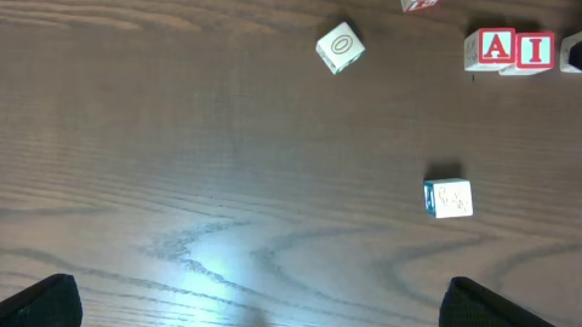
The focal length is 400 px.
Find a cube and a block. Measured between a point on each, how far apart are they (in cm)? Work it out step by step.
Cube: at (449, 191), depth ≈ 33.3 cm
Block: at (338, 47), depth ≈ 34.0 cm
Offset across the image ≈ 15.5 cm
Depth offset = 34.0 - 33.3 = 0.7 cm
Total distance = √(offset across the image² + depth offset²) = √(15.5² + 0.7²) = 15.5 cm
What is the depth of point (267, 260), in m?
0.38
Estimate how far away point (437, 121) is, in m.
0.36
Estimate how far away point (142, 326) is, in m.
0.40
